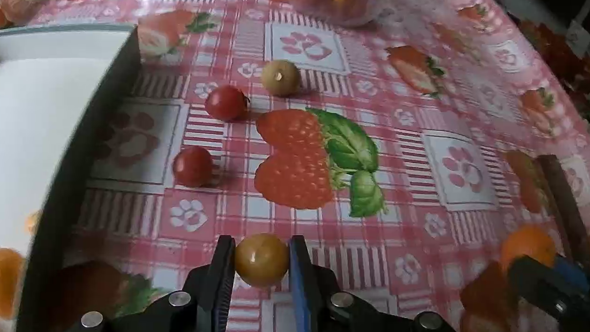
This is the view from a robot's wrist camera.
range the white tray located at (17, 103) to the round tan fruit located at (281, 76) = 8.4 inches
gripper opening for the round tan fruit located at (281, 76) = 1.1 inches
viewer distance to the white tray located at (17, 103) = 6.6 inches
